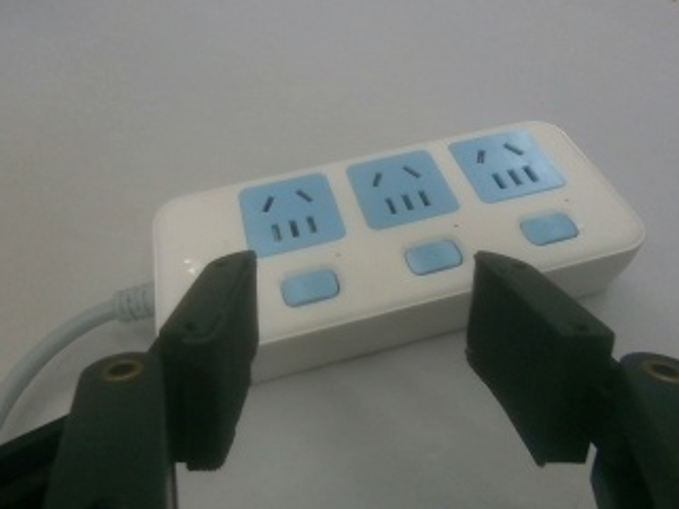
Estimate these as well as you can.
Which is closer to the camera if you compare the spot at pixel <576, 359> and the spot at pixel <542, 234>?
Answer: the spot at pixel <576, 359>
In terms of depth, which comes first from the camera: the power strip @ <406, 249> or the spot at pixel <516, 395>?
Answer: the spot at pixel <516, 395>
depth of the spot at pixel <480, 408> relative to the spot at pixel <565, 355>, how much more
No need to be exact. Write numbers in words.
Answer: eighty-five millimetres
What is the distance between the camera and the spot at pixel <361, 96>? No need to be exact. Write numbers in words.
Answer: two hundred fifty-one millimetres
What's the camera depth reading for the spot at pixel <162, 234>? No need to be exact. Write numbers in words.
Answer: one hundred sixty-four millimetres
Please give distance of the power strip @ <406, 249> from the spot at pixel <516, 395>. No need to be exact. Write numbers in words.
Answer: eighty millimetres
